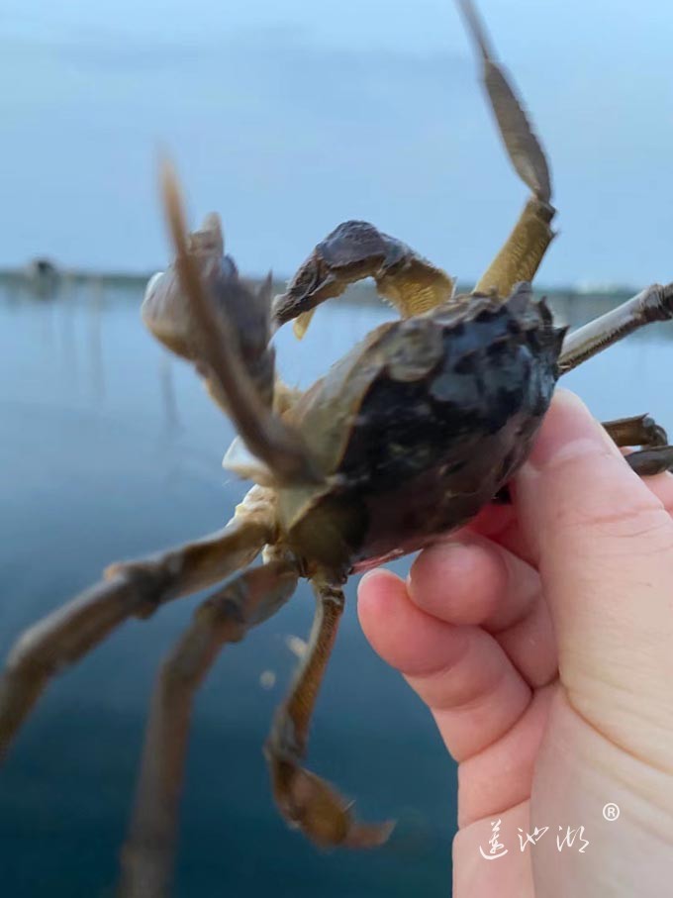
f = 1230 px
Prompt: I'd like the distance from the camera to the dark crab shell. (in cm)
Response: Somewhere near 19.7 cm.

